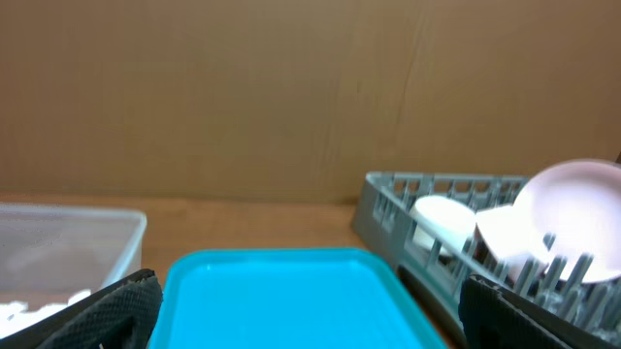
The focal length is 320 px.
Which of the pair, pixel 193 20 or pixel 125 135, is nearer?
pixel 193 20

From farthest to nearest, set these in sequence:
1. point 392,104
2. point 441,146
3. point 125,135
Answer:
point 441,146 > point 392,104 > point 125,135

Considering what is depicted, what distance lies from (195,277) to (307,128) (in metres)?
0.34

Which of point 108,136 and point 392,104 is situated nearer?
point 108,136

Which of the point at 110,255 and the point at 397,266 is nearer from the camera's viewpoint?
the point at 110,255

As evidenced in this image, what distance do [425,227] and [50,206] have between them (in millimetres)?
598

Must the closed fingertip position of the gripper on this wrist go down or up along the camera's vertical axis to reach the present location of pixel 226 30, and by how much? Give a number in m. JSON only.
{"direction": "up", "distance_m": 0.277}

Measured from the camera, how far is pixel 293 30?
1.794ft

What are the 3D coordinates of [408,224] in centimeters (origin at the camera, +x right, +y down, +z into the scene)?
(13.9, 7.1, 45.5)

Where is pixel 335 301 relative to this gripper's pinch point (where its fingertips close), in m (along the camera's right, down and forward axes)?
(0.031, 0.128, 0.310)

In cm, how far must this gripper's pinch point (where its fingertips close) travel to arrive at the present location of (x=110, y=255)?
35.5

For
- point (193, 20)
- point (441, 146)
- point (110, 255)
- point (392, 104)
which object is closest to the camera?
point (110, 255)

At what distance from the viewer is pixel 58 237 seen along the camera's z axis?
0.34 metres

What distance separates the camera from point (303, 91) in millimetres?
589

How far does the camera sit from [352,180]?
67.9 cm

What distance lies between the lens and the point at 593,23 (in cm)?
65.9

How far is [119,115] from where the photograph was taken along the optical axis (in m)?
0.54

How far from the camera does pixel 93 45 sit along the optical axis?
1.633 ft

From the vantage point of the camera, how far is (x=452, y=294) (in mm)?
373

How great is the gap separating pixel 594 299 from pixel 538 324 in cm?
48.6

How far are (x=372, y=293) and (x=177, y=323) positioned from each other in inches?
9.65

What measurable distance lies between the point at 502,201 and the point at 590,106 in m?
0.32

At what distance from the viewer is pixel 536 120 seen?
72.3cm

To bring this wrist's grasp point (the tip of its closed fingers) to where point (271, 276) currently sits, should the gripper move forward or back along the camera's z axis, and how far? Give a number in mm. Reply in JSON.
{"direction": "forward", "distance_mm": 334}

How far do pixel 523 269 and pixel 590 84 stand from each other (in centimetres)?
58.7

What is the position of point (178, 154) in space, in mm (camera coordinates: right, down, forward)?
(-249, -39, 587)

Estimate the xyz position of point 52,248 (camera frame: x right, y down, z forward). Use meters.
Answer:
(-0.286, 0.081, 0.345)
